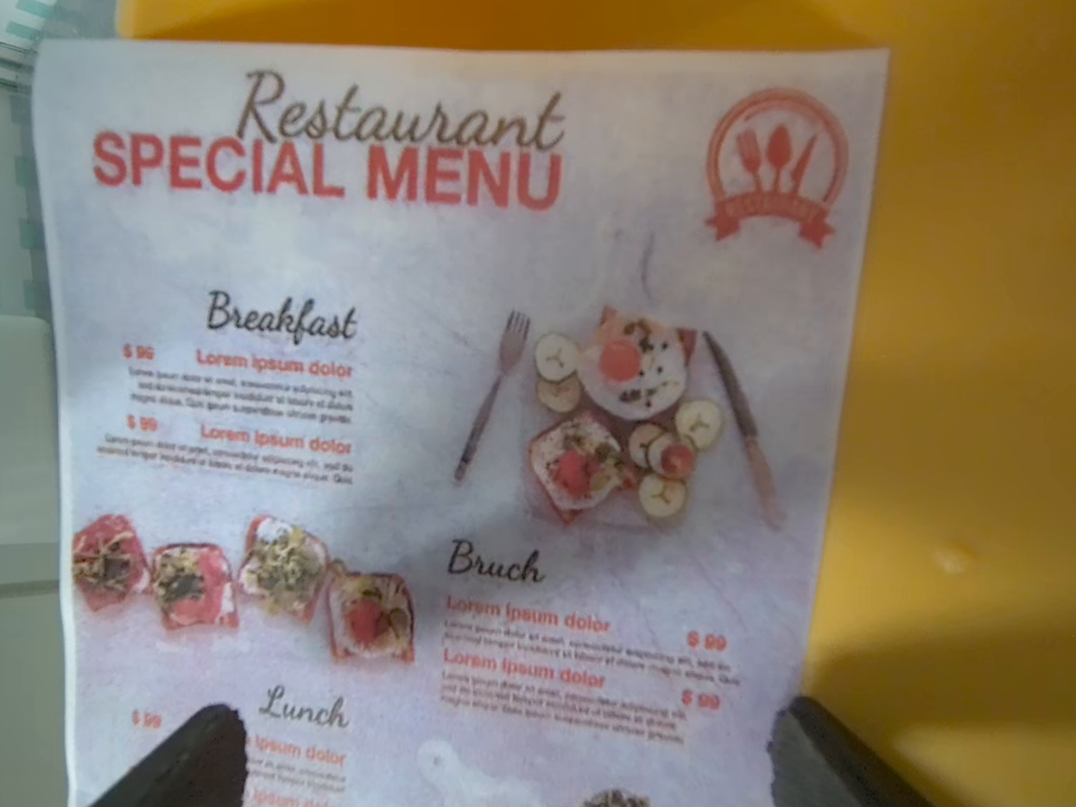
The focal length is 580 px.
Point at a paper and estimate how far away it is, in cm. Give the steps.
Pixel: (454, 304)
Edges: (62, 495), (825, 506)
Apparent span = √((825 − 62)² + (506 − 495)²) = 763 px
Actual span ≈ 14.7 cm
Distance from the camera = focal length × actual span ÷ apparent span = 580 × 14.7 ÷ 763 = 11.2 cm
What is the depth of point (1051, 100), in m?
0.072
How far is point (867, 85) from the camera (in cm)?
8.4
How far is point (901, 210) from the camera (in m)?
0.084
